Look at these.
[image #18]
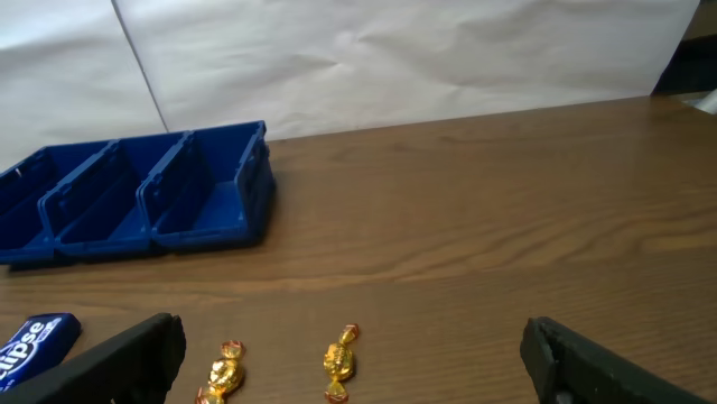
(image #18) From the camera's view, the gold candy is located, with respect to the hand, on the left.
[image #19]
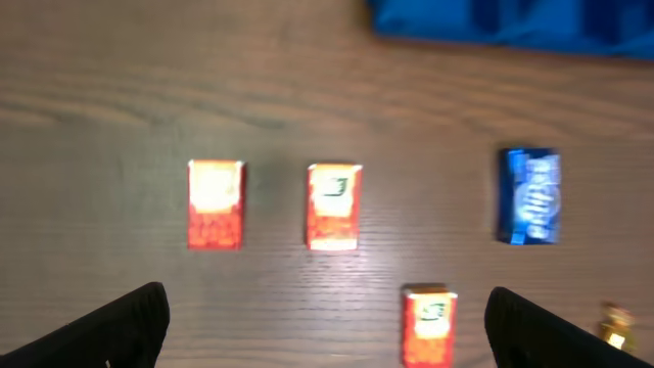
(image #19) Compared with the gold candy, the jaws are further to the left in the image.
